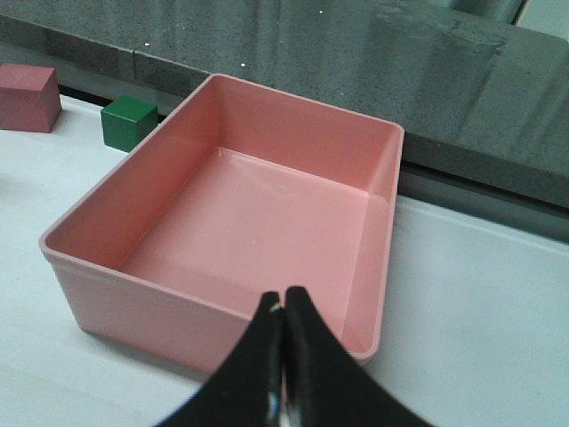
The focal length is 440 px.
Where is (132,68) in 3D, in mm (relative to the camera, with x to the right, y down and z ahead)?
(-190, -172, 564)

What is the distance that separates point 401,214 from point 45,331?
1.324 ft

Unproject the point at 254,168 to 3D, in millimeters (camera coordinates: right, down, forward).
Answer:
(-35, -45, 567)

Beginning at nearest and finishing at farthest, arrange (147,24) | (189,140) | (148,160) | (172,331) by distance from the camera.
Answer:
(172,331)
(148,160)
(189,140)
(147,24)

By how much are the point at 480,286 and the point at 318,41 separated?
44.1 centimetres

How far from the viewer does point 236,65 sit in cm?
57.6

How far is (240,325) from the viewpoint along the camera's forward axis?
287 millimetres

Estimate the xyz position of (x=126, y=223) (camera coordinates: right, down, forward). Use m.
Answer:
(-0.143, 0.019, 0.406)

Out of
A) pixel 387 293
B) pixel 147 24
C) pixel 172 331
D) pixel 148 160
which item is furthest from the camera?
pixel 147 24

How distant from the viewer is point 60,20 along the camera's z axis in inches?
22.83

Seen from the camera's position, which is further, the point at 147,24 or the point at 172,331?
the point at 147,24

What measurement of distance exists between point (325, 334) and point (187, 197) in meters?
0.429

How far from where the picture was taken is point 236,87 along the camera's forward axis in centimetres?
53.2

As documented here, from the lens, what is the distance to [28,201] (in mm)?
462

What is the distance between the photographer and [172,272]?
41.7cm

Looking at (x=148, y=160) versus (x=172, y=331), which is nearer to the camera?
(x=172, y=331)

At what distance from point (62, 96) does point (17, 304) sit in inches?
13.92

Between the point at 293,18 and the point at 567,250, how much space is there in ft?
1.791

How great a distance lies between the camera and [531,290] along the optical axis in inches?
19.29

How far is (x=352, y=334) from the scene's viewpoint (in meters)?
0.357

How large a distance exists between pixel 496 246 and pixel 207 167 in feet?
1.208

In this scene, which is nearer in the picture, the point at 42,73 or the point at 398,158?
the point at 398,158

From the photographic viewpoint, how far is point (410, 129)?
0.527 metres
